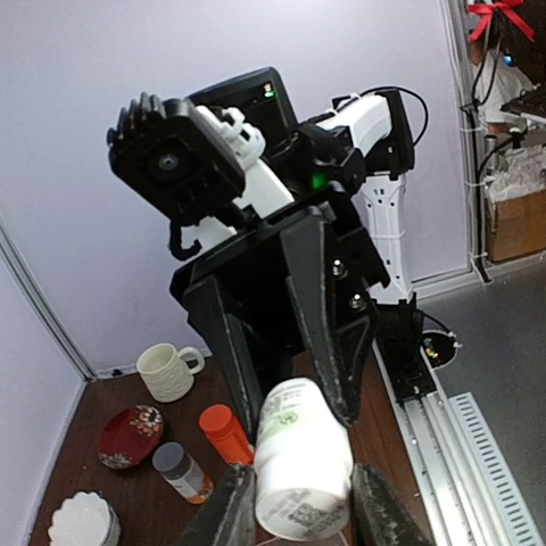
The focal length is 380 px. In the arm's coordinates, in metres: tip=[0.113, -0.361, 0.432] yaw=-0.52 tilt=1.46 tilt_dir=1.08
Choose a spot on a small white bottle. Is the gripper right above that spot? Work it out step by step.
Small white bottle: at (303, 463)
Spot straight below the gripper: (303, 482)
Gap right in the image ≈ 0.002 m
Gap up in the image ≈ 0.001 m
Image right, in the arm's axes = (cos(yaw), sin(yaw)) = (cos(-0.52), sin(-0.52)) = (0.868, -0.497)
Image up, in the arm's axes = (-sin(yaw), cos(yaw)) = (0.497, 0.868)
Move = gap right × image right + gap up × image up = 0.002 × (0.868, -0.497) + 0.001 × (0.497, 0.868) = (0.002, 0.000) m
Target = tip + move = (0.113, -0.361) + (0.002, 0.000) = (0.115, -0.361) m
Distance to move = √(0.002² + 0.000²) = 0.002 m
Lined up (within 0.02 m)? 0.002 < 0.02, so yes
